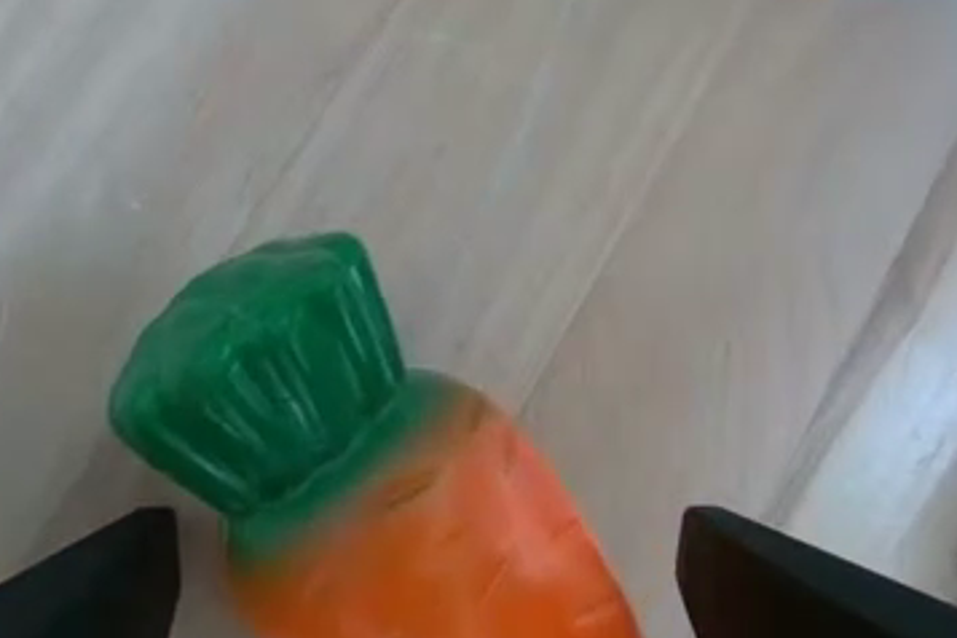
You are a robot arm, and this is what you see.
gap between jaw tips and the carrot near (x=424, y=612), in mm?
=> Approximately 18 mm.
